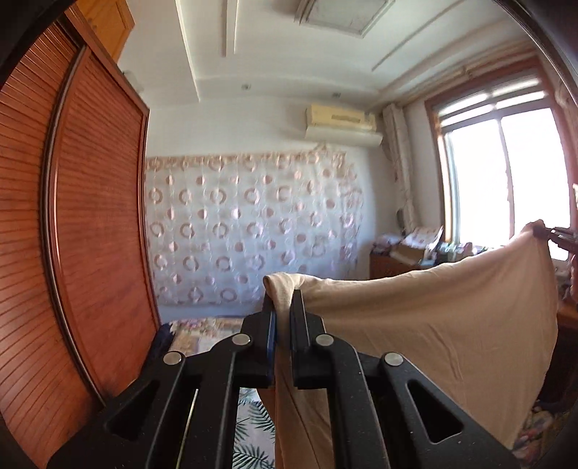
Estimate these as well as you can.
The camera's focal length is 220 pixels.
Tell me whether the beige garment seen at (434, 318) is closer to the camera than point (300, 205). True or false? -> True.
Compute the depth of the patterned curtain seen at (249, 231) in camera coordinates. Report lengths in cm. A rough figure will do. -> 198
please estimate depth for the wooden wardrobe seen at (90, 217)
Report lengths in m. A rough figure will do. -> 0.54
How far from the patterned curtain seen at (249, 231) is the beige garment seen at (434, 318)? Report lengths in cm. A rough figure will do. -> 190
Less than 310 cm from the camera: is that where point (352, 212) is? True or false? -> True.
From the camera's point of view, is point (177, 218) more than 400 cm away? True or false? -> False.
